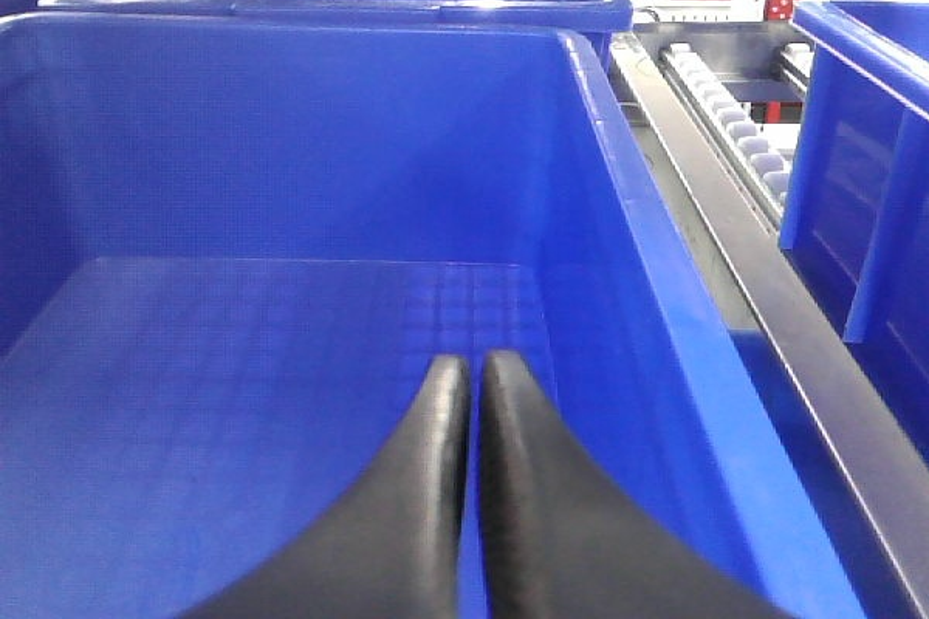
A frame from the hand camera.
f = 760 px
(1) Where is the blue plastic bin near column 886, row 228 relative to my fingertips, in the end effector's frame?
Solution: right 21.1 cm; down 7.9 cm; forward 25.7 cm
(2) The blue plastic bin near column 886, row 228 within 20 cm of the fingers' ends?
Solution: nope
